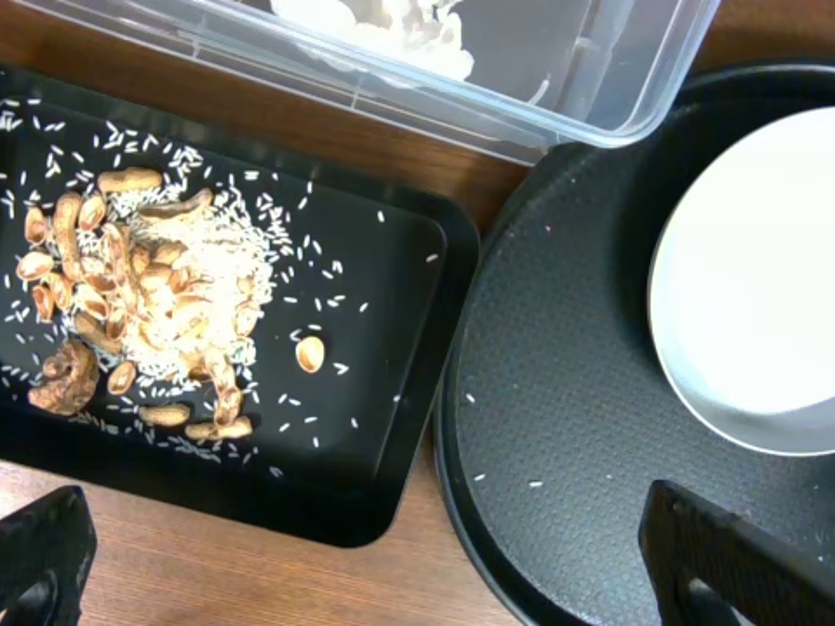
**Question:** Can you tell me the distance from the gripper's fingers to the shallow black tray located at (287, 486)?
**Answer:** 24.8 centimeters

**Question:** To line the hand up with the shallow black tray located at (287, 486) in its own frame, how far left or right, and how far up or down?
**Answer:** left by 4.9 centimeters / down by 16.3 centimeters

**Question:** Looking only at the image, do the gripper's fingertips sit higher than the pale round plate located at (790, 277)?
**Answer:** no

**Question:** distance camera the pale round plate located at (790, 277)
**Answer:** 31.6 centimeters

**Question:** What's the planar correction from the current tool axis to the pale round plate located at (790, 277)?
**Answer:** right by 23.7 centimeters / down by 4.8 centimeters

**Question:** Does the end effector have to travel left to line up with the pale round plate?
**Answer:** no

